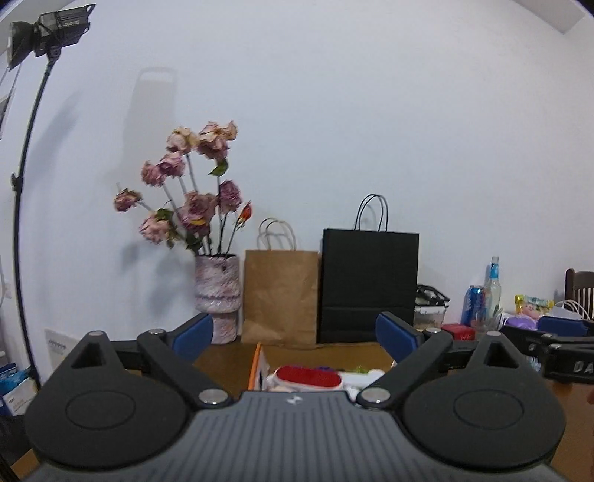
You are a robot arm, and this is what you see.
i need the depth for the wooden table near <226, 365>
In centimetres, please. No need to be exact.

Approximately 59 cm.

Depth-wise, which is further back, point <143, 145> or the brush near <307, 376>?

Point <143, 145>.

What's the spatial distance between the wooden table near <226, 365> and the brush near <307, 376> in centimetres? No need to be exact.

Approximately 22 cm.

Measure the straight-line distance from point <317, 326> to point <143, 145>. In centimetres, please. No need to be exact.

Approximately 81 cm.

